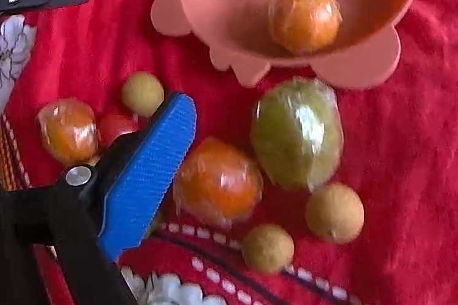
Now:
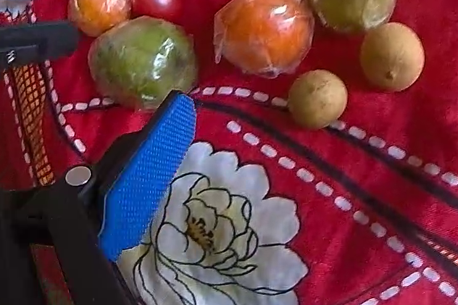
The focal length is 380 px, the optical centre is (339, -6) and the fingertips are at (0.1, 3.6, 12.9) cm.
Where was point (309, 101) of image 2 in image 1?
[258, 256]
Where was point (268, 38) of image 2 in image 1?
[220, 200]
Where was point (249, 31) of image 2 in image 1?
[202, 194]
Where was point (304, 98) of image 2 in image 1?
[254, 253]
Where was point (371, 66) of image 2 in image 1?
[314, 224]
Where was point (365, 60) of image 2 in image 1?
[309, 218]
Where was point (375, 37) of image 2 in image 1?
[318, 200]
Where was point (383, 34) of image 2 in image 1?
[325, 197]
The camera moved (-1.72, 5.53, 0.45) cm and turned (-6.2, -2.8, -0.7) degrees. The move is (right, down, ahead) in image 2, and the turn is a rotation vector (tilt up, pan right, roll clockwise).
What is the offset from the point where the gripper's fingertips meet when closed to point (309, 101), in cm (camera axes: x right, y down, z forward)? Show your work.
Match in image 1: (258, 256)
Lens distortion: too large to triangulate
Estimated depth ≈ 14.0 cm
Right of the camera ≈ -1.2 cm
Down from the camera ≈ 4.1 cm
From the fingertips = (right, down, depth) - fingertips = (-1.2, 4.1, 14.0) - (0.1, 3.6, 12.9) = (-1.3, 0.5, 1.1) cm
Would the fingertips close on that exact spot? maybe
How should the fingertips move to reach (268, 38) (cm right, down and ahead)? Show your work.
Match in image 1: (220, 200)
Lens distortion: too large to triangulate
Estimated depth ≈ 14.7 cm
Right of the camera = (x - centre x) · depth / focal length = (268 - 339) · 14.7 / 380 = -2.7 cm
Down from the camera = (y - centre y) · depth / focal length = (38 - (-6)) · 14.7 / 380 = 1.7 cm
From the fingertips = (right, down, depth) - fingertips = (-2.7, 1.7, 14.7) - (0.1, 3.6, 12.9) = (-2.8, -1.9, 1.8) cm
Would the fingertips close on that exact spot? no
